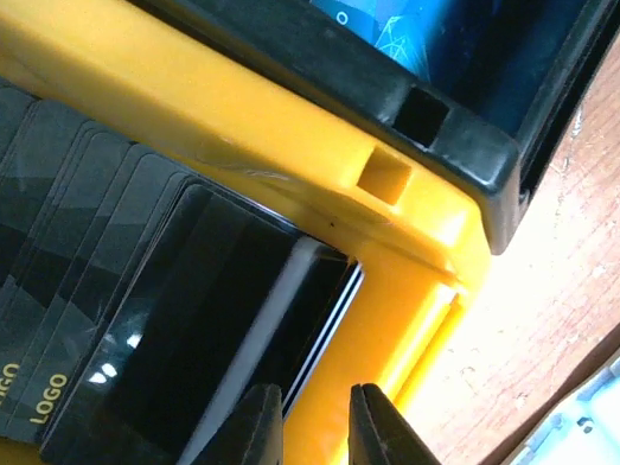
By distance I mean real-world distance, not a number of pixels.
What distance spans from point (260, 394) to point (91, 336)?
0.188ft

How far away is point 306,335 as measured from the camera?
0.411 feet

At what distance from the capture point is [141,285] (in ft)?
0.39

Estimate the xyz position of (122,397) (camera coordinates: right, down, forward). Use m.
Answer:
(-0.050, 0.044, 0.122)

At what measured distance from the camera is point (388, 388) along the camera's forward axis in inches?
3.93

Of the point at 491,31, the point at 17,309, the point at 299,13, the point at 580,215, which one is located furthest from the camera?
the point at 580,215

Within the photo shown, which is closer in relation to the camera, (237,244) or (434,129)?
(434,129)

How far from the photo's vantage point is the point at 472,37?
5.43 inches

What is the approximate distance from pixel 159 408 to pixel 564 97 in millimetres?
128

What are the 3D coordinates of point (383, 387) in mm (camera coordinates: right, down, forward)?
(16, 34, 100)

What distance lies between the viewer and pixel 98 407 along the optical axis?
0.397 ft

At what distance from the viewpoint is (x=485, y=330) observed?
0.17 meters

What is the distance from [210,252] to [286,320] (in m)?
0.03

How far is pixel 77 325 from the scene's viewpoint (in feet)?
0.38

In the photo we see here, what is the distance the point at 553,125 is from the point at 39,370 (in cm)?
13.9

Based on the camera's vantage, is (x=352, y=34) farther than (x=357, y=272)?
No

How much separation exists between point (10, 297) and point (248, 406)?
73mm

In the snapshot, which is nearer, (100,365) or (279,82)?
(279,82)

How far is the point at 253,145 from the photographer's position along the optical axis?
6.6cm

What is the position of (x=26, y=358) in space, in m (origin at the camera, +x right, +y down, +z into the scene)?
(-0.072, 0.032, 0.116)

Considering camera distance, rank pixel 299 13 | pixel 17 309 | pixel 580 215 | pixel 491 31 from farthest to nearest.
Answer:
1. pixel 580 215
2. pixel 491 31
3. pixel 17 309
4. pixel 299 13

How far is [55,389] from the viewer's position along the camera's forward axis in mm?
118

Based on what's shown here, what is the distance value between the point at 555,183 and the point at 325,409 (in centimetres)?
11.6
